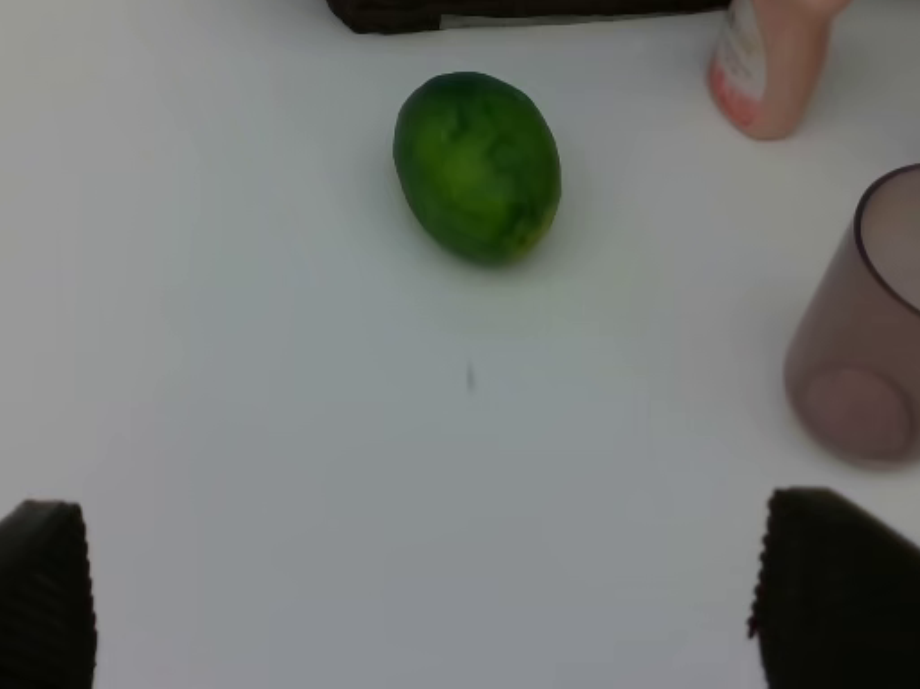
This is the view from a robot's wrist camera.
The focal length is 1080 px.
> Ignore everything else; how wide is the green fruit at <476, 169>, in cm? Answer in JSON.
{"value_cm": 6.3}
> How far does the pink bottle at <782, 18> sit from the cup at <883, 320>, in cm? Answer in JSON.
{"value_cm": 15.7}
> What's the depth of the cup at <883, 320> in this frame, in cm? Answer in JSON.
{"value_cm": 33.5}
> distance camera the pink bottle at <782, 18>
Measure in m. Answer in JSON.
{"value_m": 0.441}
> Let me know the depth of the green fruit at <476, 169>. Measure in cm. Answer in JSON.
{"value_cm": 42.1}
